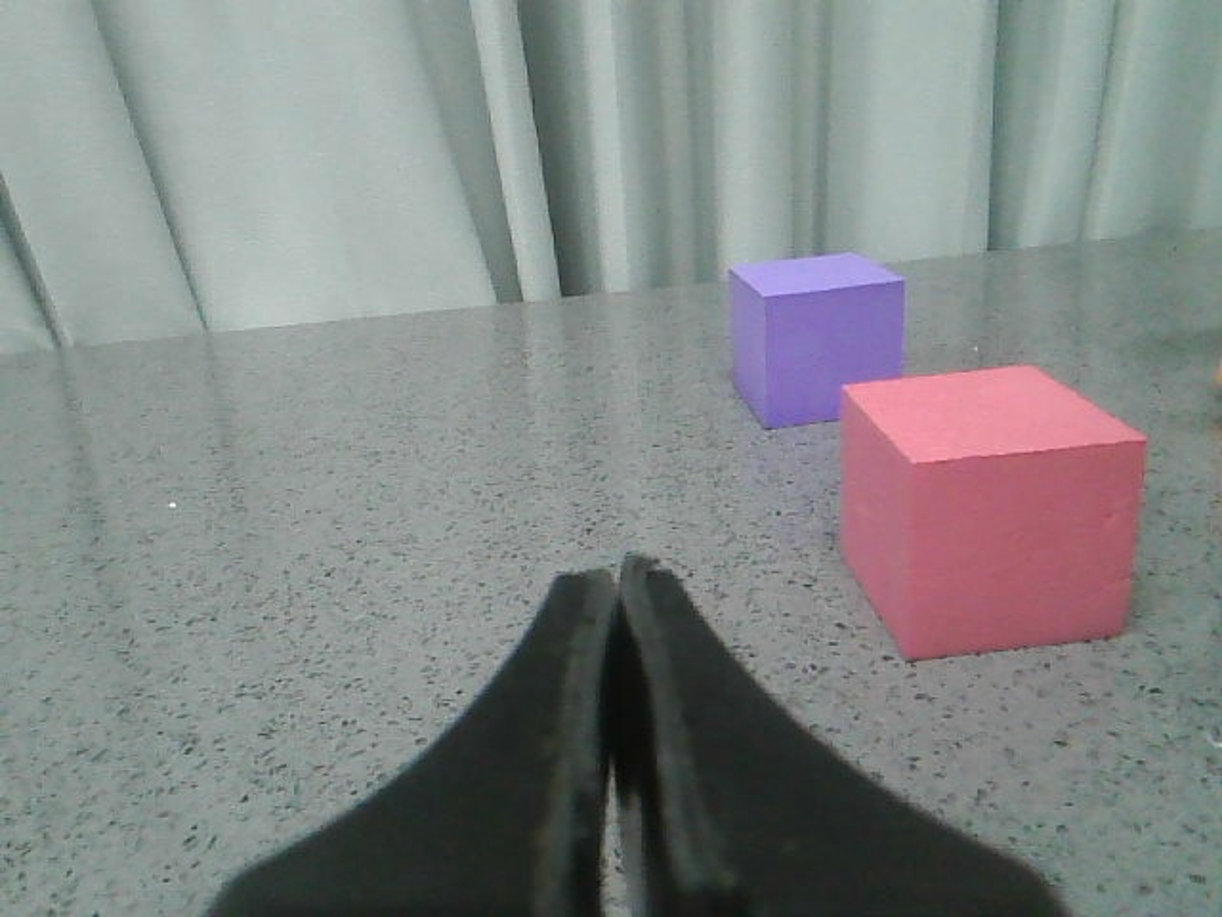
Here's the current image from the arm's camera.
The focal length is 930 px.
**Suppose someone pokes the pink cube at x=990, y=497 so it slides right in the picture; does it go toward the centre or away from the centre of the frame?**
Away from the centre.

**Trimming the image upward from its lower edge, which of the purple cube at x=816, y=323 or the pink cube at x=990, y=497 is the first to be trimmed off?**
The pink cube.

**Suppose you list the objects from nearest to farthest relative to the camera. Is the pink cube at x=990, y=497 listed later than the purple cube at x=816, y=323?**
No.

**If this image were a map with north pointing up, which of the purple cube at x=816, y=323 or the pink cube at x=990, y=497 would lie further north?**
The purple cube.

